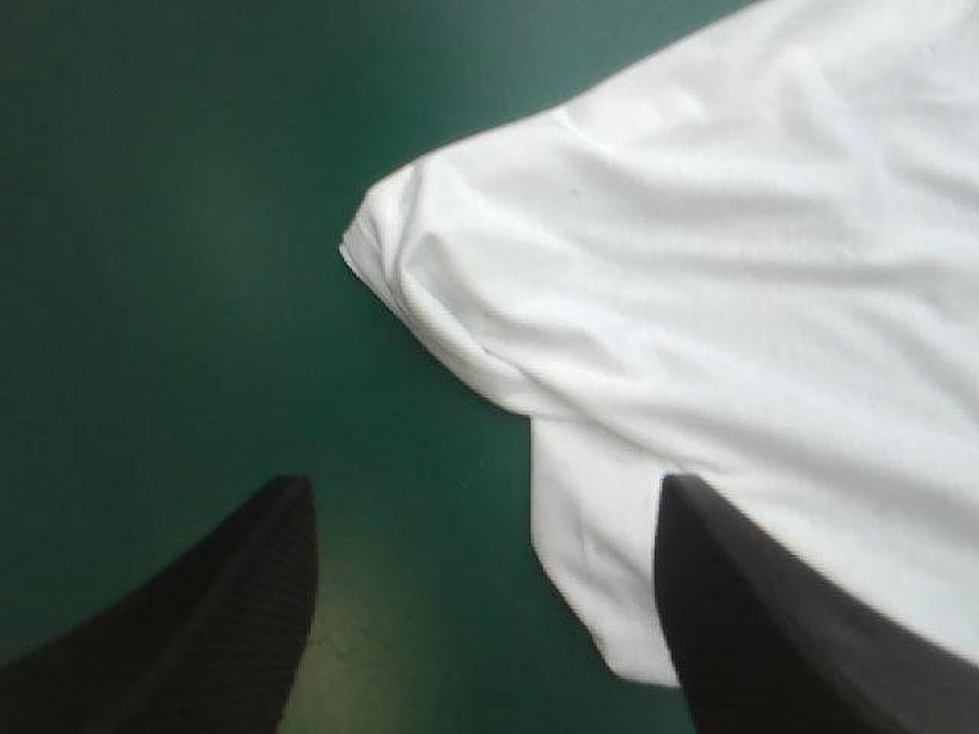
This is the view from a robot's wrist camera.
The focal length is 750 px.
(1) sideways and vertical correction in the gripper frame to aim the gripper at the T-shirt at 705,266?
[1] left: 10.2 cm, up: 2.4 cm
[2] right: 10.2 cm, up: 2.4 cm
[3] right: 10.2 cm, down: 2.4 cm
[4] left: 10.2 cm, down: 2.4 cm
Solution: 3
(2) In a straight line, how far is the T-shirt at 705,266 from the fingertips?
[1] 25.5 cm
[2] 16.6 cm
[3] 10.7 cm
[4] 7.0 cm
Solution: 1
